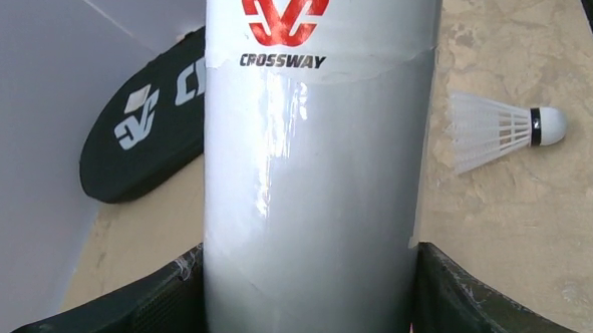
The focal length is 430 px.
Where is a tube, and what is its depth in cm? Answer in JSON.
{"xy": [323, 3], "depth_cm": 8.9}
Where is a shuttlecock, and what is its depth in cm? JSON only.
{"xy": [492, 128], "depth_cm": 31.7}
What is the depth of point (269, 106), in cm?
9.4
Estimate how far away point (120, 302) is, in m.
0.092
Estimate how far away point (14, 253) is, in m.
0.588
